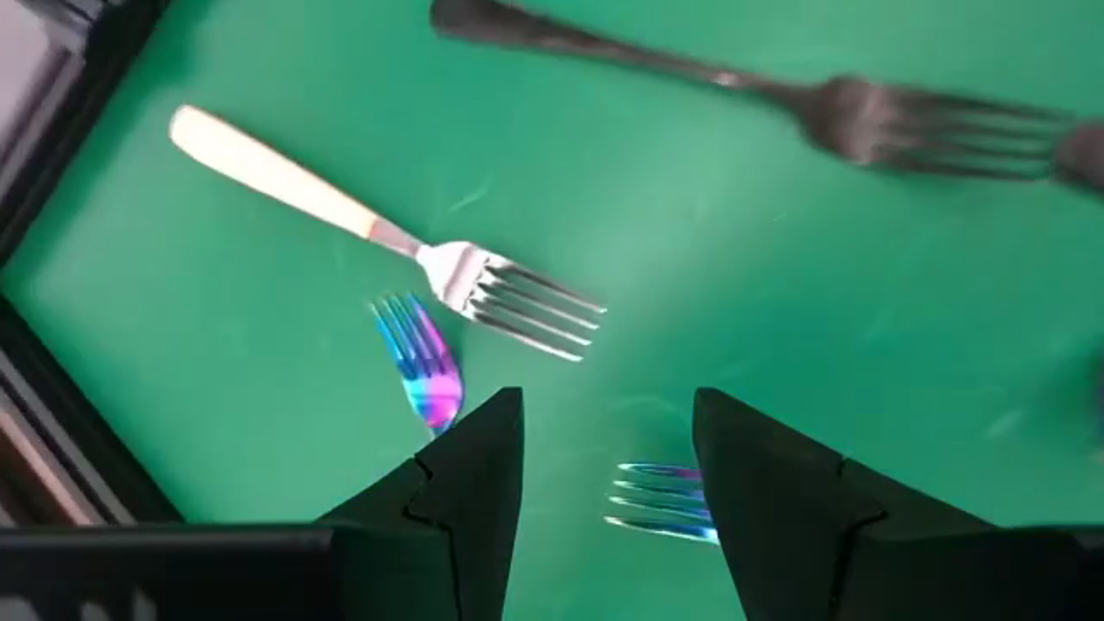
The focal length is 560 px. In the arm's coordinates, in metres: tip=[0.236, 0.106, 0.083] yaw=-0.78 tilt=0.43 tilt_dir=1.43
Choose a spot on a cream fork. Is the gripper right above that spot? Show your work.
Cream fork: pixel (371, 228)
Spot straight below the gripper: (656, 368)
Offset right in the picture: about -0.112 m
Offset up in the picture: about 0.054 m
Picture right, in the arm's axes = (cos(yaw), sin(yaw)) = (cos(-0.78), sin(-0.78)) = (0.711, -0.703)
Picture up, in the arm's axes = (-sin(yaw), cos(yaw)) = (0.703, 0.711)
Move = offset right * picture right + offset up * picture up = -0.112 * (0.711, -0.703) + 0.054 * (0.703, 0.711) = (-0.042, 0.117) m
Goal = tip + move = (0.236, 0.106) + (-0.042, 0.117) = (0.194, 0.223) m
Distance to move = sqrt((-0.042)^2 + 0.117^2) = 0.124 m
Lined up (within 0.02 m)? 0.124 >= 0.02, so no
